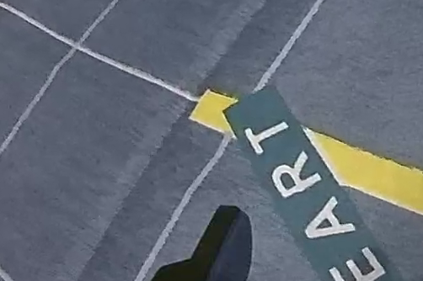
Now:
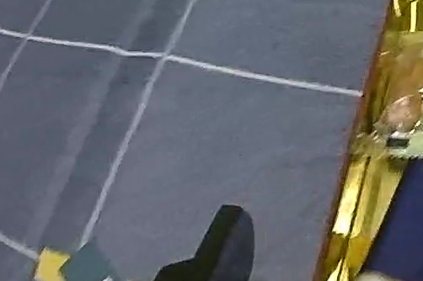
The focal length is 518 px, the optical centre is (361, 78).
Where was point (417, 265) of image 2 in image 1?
out of view
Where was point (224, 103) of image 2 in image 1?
out of view
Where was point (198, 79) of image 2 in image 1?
out of view
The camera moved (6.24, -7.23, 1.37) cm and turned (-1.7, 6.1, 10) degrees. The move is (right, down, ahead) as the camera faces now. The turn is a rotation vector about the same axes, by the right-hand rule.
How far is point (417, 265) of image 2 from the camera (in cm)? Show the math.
Match in image 1: out of view, so can't triangulate
Depth by eye: about 17.7 cm
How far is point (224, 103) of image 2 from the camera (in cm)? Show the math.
Match in image 1: out of view, so can't triangulate
Depth by eye: about 25.3 cm
